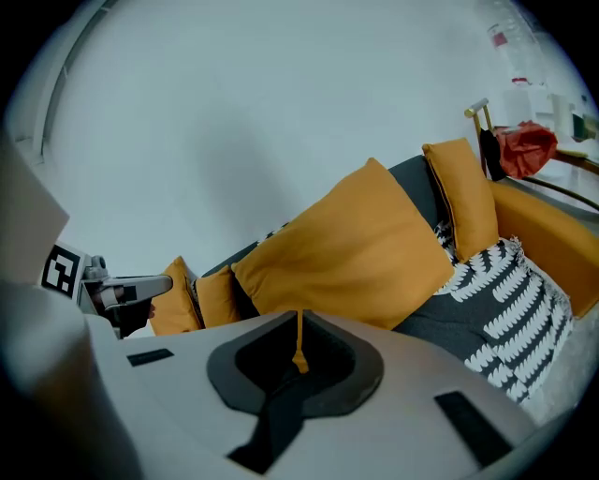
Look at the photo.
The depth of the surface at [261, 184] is 397 millimeters.
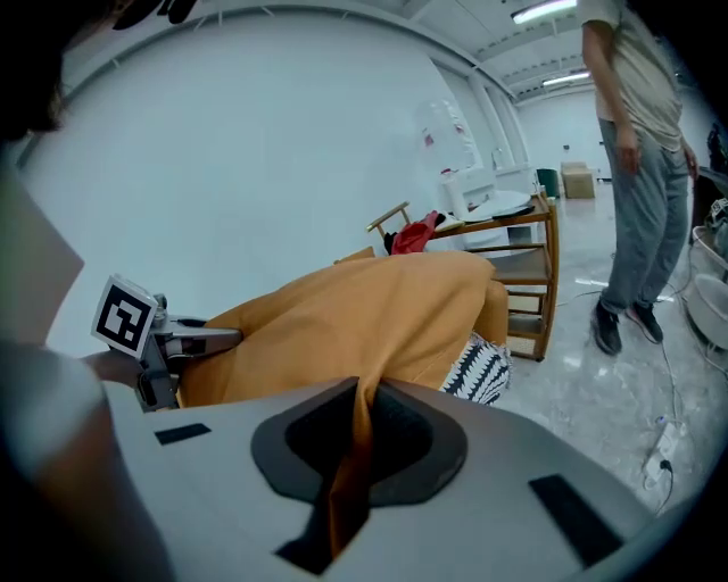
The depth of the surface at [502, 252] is 691 millimeters.
